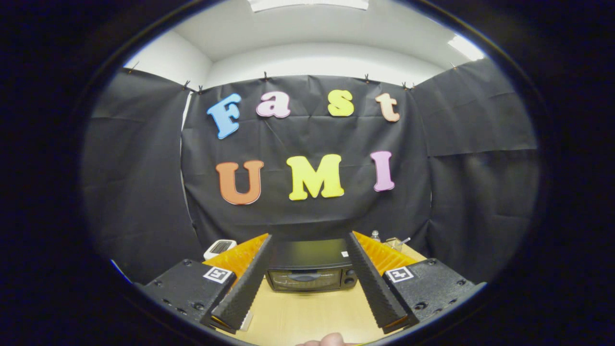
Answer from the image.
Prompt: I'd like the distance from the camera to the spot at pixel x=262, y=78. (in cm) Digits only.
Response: 92.1

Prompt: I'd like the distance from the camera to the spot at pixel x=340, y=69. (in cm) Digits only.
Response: 106.2

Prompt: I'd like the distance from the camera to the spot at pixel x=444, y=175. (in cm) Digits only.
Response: 82.7

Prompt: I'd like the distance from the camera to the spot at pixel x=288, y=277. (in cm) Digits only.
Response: 41.0

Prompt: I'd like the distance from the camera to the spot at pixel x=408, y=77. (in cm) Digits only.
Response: 112.3

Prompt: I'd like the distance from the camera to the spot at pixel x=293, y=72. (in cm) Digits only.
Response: 101.7

